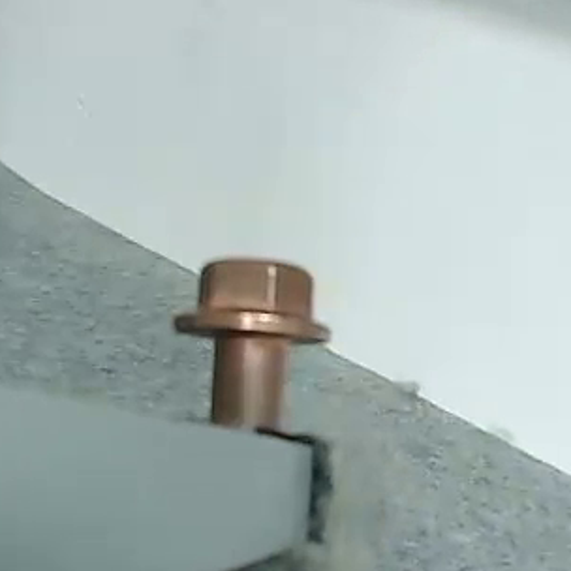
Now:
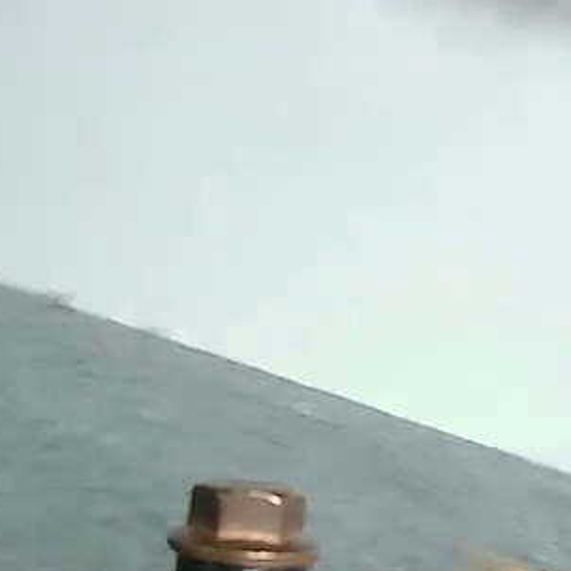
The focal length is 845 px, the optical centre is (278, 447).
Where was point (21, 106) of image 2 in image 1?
[420, 218]
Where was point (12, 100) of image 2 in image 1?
[413, 212]
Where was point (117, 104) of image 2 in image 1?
[511, 226]
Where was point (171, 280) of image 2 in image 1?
[525, 391]
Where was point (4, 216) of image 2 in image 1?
[380, 310]
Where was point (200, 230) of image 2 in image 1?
[565, 349]
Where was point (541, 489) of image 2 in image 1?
out of view
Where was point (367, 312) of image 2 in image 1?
out of view
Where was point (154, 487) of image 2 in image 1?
out of view
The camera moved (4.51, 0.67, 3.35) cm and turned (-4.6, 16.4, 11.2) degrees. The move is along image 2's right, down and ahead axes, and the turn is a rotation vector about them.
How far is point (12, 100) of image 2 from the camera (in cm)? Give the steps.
Same point in image 1: (413, 212)
Lens distortion: small
Corrected for the turn = (413, 212) rotated by (4.6, -16.4, -11.2) degrees = (114, 138)
Disparity in x = 114 - 12 = 102 px
Pixels from centre = 114 - 278 = -164 px
Depth = (focal length * move right - pixels from centre * move ahead) / disparity = (845 * 4.51 - (-164) * 3.35) / 102 = (3810.95 - (-549.4)) / 102 = 4360.35 / 102 = 42.7 cm
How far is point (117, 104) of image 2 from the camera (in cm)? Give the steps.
Same point in image 1: (511, 226)
Lens distortion: small
Corrected for the turn = (511, 226) rotated by (4.6, -16.4, -11.2) degrees = (214, 142)
Disparity in x = 214 - 117 = 97 px
Pixels from centre = 214 - 278 = -64 px
Depth = (focal length * move right - pixels from centre * move ahead) / disparity = (845 * 4.51 - (-64) * 3.35) / 97 = (3810.95 - (-214.4)) / 97 = 4025.35 / 97 = 41.5 cm
